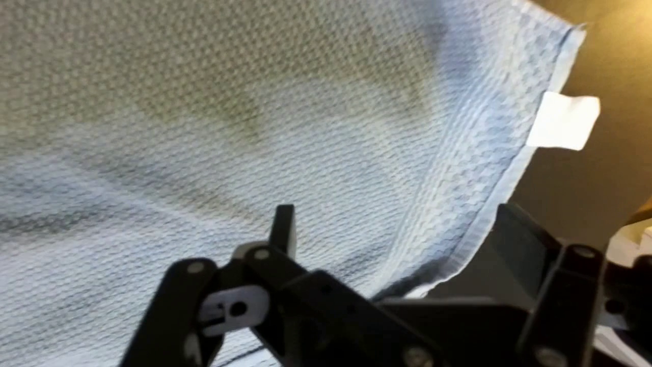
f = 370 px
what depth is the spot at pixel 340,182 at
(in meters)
0.23 m.
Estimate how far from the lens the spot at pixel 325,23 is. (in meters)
0.19 m.
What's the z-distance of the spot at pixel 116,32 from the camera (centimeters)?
17 cm.
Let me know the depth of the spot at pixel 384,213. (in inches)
10 in.
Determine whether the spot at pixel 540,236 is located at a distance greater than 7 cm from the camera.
Yes.
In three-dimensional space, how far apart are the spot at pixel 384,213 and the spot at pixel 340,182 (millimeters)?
43 mm.
